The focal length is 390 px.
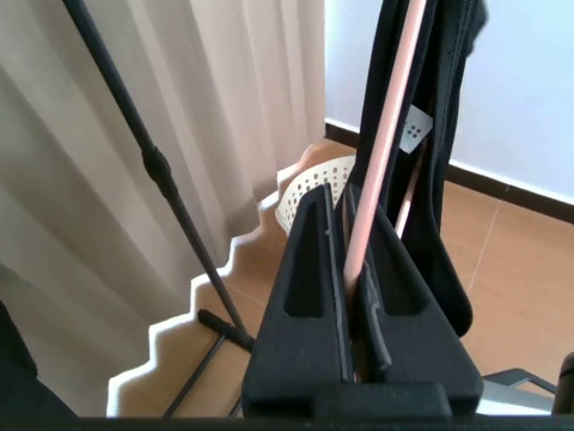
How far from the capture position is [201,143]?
1.085 meters

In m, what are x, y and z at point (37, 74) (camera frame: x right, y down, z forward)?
(-0.385, -0.218, 0.621)

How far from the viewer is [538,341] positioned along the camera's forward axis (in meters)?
1.158

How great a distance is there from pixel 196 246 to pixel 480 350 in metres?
0.937

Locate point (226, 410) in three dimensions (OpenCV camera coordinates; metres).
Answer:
(-0.175, 0.564, 1.137)

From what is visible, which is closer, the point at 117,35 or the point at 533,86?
the point at 117,35

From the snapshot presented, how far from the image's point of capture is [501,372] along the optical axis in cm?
90.5

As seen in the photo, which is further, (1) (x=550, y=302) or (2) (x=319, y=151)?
(2) (x=319, y=151)

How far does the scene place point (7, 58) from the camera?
1.870ft

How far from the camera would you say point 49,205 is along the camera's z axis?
76.8 cm

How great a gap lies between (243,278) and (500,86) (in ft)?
3.497

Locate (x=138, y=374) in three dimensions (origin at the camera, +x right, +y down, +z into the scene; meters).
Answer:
(-0.460, 0.490, 1.227)

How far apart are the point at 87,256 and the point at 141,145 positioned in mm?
483

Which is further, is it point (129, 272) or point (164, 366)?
point (164, 366)

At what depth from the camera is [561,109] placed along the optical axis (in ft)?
3.694

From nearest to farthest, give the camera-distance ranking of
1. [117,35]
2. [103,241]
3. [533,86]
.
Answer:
[117,35] → [103,241] → [533,86]

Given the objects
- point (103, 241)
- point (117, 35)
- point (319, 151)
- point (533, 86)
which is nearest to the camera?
point (117, 35)

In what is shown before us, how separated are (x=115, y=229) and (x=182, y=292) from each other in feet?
1.425

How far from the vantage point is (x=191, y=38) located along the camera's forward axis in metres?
0.885

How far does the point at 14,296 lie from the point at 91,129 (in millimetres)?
337

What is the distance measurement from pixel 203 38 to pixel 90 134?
1.120 ft

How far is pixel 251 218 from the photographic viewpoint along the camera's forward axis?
146.4 centimetres

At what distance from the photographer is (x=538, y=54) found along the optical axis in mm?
1063
